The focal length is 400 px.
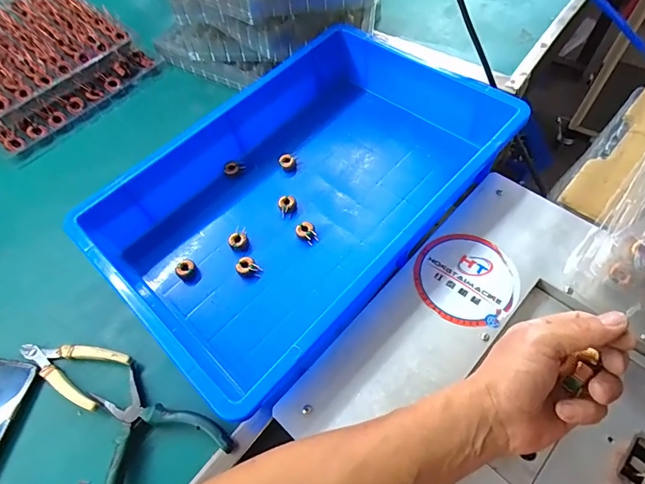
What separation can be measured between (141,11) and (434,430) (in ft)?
2.487

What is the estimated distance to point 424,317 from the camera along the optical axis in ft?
1.220

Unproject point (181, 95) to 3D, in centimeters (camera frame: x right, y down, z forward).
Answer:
(-25.4, -26.4, 71.7)

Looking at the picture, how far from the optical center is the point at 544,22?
2.160ft

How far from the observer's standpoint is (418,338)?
36.3 centimetres

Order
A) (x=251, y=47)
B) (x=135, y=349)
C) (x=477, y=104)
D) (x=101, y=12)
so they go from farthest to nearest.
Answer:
(x=101, y=12) → (x=251, y=47) → (x=477, y=104) → (x=135, y=349)

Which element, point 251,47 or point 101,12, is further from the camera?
point 101,12

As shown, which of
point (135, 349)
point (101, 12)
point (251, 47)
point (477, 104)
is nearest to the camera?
point (135, 349)

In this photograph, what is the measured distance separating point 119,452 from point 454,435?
0.285 metres

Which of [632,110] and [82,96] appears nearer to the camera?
[632,110]

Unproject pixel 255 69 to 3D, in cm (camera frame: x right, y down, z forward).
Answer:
(-10.7, -27.4, 63.3)

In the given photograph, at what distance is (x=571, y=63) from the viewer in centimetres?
153.5

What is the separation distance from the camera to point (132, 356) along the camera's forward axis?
0.408m

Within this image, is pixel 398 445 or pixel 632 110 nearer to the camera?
pixel 398 445

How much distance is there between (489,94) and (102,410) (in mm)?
528

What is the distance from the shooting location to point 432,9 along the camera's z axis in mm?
742

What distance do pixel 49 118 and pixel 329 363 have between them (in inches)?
22.93

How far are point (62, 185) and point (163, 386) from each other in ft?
1.343

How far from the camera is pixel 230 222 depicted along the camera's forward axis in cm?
48.1

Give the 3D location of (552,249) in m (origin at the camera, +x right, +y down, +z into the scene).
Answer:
(0.229, 0.008, 0.397)

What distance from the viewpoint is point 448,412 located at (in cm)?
28.3

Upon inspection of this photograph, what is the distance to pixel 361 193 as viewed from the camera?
50.1 cm

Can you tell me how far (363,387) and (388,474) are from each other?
8.5 centimetres
